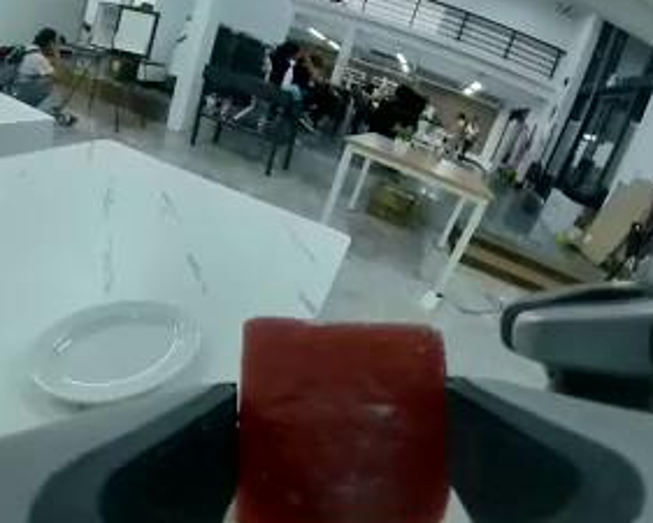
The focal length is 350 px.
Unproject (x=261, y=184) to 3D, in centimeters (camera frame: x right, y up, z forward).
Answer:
(-60.7, 70.3, 315.8)

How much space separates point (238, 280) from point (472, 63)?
5.343 meters

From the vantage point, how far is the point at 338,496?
86 millimetres

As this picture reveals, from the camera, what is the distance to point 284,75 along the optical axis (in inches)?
133.49

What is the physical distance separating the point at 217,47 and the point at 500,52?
13.541 feet

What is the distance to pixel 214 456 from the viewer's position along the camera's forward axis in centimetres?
8.0

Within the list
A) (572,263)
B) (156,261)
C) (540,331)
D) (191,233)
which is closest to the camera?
(540,331)

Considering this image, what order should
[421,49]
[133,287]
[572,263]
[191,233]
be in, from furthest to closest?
1. [421,49]
2. [572,263]
3. [191,233]
4. [133,287]

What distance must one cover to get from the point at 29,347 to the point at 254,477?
0.347m

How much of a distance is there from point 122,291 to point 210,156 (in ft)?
10.909

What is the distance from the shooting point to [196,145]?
3562 mm

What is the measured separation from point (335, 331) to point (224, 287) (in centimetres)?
43.0

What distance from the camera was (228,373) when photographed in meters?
0.375

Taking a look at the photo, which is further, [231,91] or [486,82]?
[486,82]

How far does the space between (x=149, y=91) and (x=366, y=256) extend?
11.867ft

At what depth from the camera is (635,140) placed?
348.7cm

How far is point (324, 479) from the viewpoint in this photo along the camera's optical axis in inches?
3.38

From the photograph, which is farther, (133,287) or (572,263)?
(572,263)

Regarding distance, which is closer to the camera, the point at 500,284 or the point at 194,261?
the point at 194,261

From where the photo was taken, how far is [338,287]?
6.894 ft

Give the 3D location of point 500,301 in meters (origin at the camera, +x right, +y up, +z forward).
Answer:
(1.320, -0.327, 2.523)

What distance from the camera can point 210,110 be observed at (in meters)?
3.518

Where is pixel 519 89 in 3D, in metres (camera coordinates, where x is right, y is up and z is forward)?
(2.988, 2.579, 4.539)
